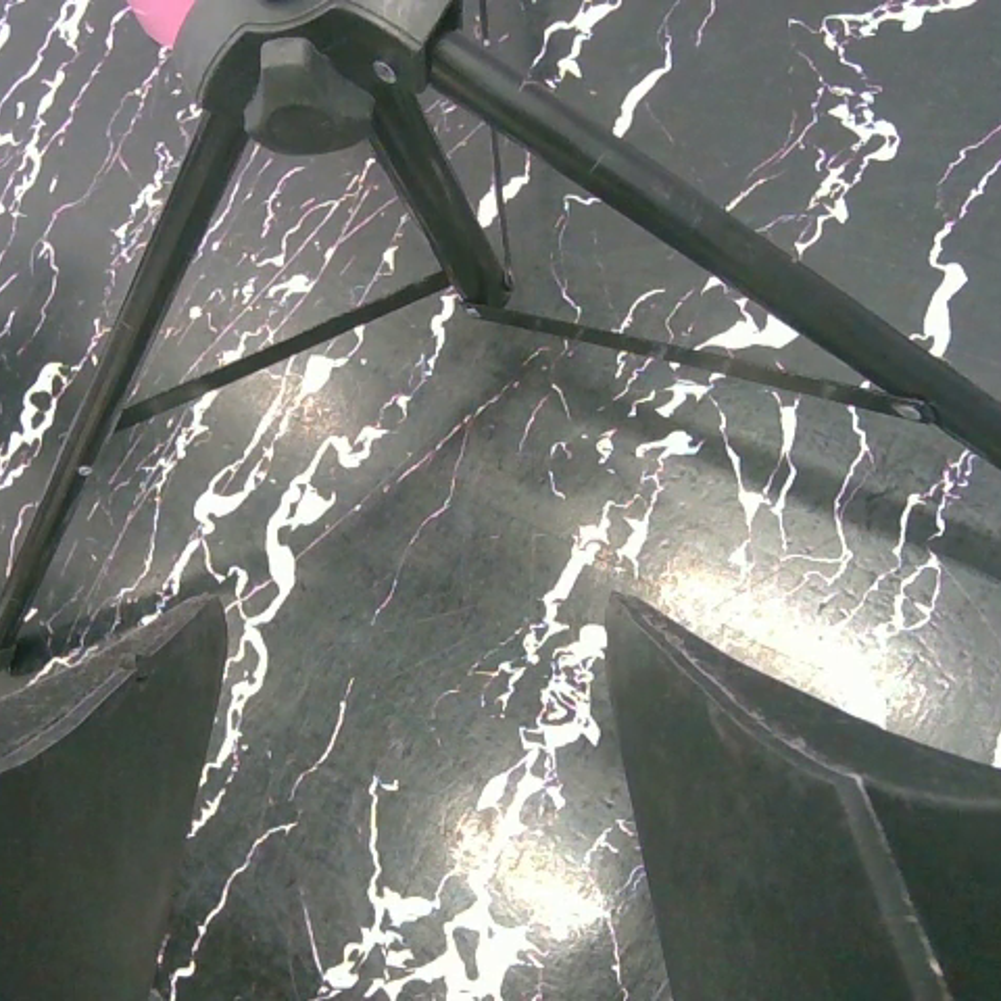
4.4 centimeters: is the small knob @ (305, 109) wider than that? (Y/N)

N

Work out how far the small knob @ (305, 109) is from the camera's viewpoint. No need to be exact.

About 17 centimeters.

